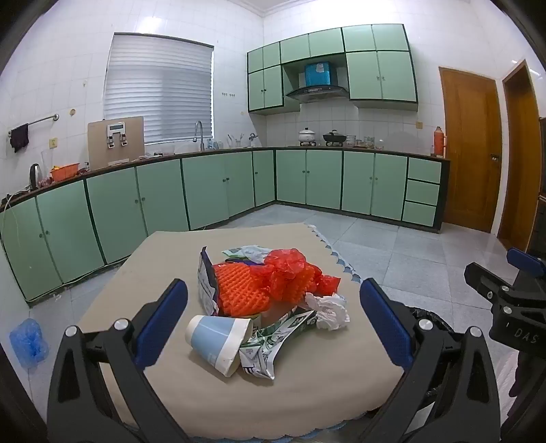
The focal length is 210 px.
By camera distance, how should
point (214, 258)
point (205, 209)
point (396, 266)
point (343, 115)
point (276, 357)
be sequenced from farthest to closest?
point (343, 115) > point (205, 209) > point (396, 266) > point (214, 258) > point (276, 357)

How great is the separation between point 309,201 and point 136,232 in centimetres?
198.9

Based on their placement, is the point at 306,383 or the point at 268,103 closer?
the point at 306,383

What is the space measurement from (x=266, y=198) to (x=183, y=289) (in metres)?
2.66

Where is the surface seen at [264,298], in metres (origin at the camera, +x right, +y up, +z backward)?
(-0.014, -0.104, -0.280)

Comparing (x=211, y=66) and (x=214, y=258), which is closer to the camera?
(x=214, y=258)

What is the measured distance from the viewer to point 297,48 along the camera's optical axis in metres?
2.06

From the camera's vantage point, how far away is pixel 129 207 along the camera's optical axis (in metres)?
1.36

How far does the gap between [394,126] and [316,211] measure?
153.6 centimetres

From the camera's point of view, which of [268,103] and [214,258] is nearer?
[214,258]

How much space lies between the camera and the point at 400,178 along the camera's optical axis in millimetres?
1854

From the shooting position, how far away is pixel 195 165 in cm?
178.4

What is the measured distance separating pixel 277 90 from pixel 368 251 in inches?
92.60

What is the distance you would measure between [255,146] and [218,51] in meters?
1.63

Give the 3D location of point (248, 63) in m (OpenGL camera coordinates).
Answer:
(-0.417, 2.500, -2.551)

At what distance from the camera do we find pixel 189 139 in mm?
2193

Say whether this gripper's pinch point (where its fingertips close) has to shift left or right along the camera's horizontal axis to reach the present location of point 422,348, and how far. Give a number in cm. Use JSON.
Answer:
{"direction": "right", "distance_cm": 5.3}

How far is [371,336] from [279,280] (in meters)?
0.17

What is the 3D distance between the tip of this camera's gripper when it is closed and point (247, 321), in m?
0.16

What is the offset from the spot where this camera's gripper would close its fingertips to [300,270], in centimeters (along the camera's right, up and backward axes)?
(3.7, -3.5, -17.2)

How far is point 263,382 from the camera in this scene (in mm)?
207

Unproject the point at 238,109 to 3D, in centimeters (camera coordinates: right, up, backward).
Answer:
(-53.9, 167.1, -270.3)

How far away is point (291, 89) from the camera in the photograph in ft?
8.41

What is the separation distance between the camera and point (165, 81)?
172.0 cm

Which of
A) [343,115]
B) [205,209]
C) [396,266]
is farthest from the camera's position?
[343,115]

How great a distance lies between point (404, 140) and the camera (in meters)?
2.12

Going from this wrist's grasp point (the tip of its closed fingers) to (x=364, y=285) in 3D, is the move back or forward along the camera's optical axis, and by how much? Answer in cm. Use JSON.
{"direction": "back", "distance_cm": 2.6}
